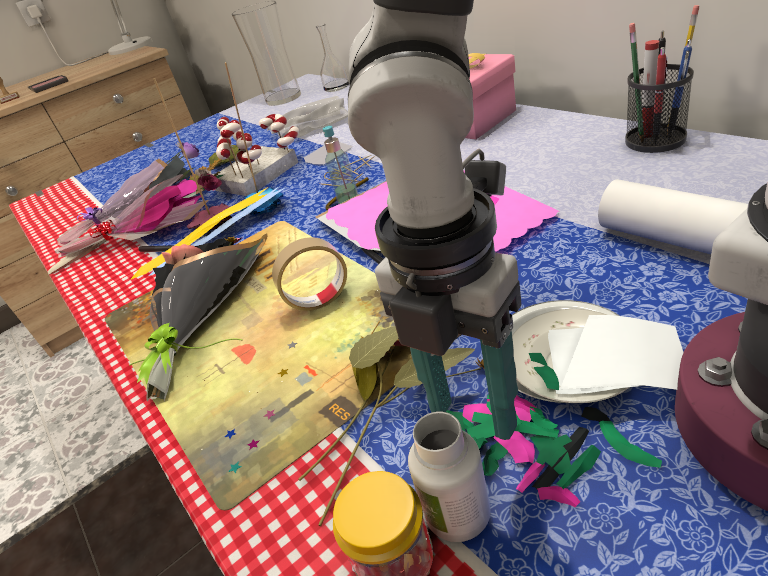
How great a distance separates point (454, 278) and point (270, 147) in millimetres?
866

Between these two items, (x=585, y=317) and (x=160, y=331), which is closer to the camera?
(x=585, y=317)

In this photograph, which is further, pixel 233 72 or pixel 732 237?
pixel 233 72

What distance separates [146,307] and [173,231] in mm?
222

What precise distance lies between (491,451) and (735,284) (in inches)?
8.79

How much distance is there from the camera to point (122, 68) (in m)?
1.884

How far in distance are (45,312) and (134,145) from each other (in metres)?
0.691

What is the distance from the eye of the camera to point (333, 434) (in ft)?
1.677

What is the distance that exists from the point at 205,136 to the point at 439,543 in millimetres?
1175

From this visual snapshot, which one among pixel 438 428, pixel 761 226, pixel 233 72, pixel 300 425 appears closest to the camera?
pixel 761 226

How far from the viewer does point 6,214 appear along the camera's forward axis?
183.3cm

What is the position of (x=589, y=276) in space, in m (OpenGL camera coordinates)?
(0.227, 0.013, -0.609)

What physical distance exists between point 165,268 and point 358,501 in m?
0.445

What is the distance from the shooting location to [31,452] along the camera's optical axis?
5.602 feet

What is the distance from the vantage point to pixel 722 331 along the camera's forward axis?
0.446 m

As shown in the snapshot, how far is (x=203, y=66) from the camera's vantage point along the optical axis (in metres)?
2.339

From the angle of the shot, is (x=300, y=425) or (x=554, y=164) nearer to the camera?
(x=300, y=425)

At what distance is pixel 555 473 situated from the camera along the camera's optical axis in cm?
42.9

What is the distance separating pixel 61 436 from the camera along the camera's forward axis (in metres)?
1.735

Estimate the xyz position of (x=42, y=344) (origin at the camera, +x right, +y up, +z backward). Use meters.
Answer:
(-1.267, -0.210, -2.047)

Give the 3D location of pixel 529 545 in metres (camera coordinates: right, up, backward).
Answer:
(0.103, -0.183, -0.392)

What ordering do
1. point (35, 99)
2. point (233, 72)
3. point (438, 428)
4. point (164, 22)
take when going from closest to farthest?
point (438, 428)
point (35, 99)
point (233, 72)
point (164, 22)

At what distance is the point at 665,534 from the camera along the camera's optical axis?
0.377m
